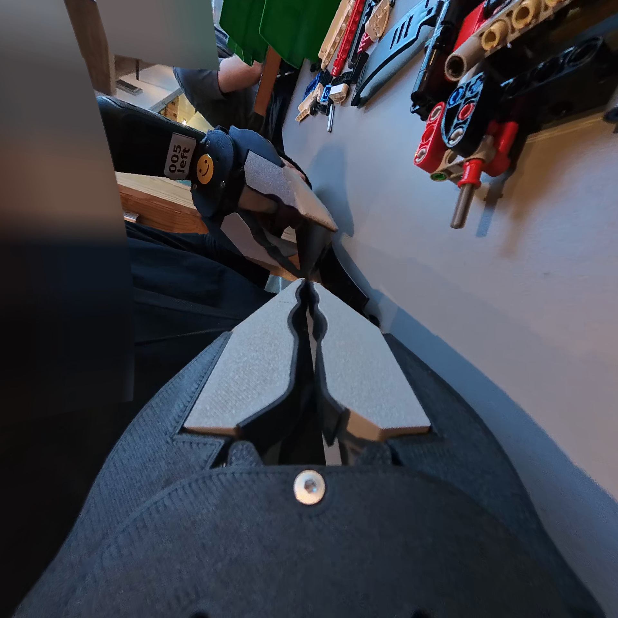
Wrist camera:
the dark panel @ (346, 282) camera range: 0.18 meters
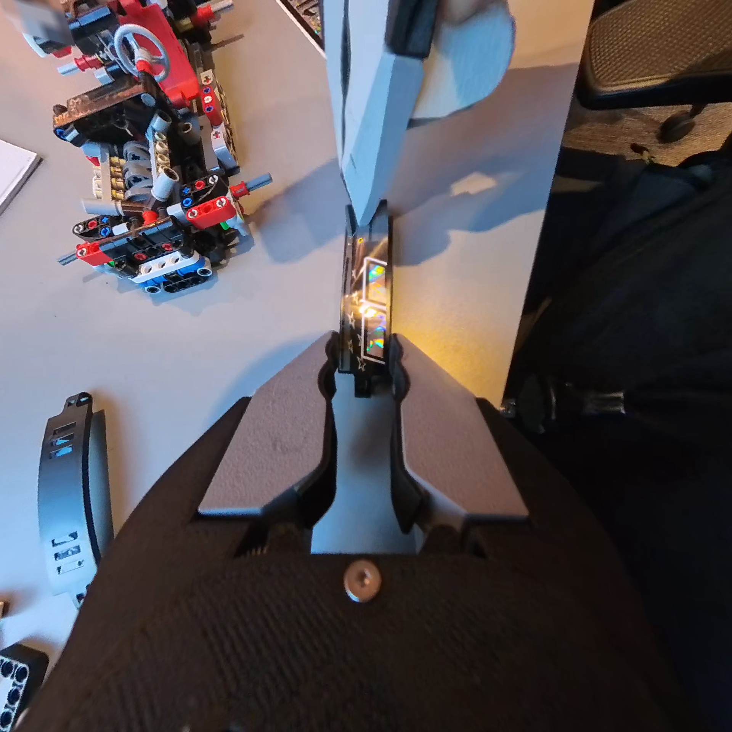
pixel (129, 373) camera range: 0.17 meters
